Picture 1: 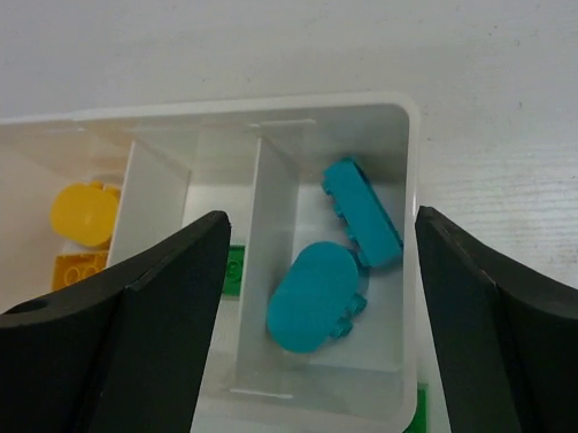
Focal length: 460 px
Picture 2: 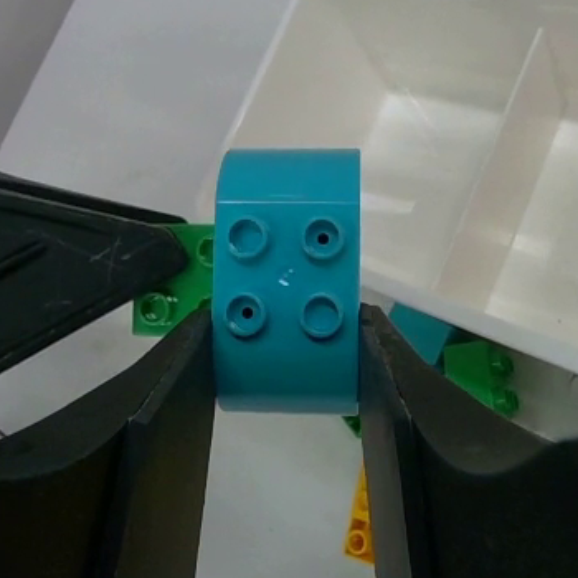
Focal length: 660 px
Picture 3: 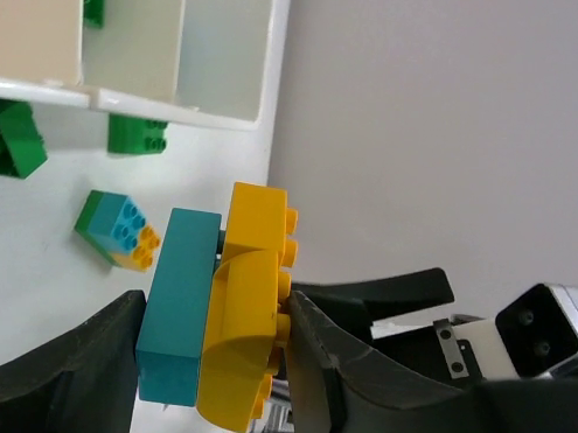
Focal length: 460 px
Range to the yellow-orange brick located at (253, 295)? about 13.3 cm
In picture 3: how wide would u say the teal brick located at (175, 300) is about 1.9 cm
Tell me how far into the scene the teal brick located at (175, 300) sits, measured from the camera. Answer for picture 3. about 14.1 cm
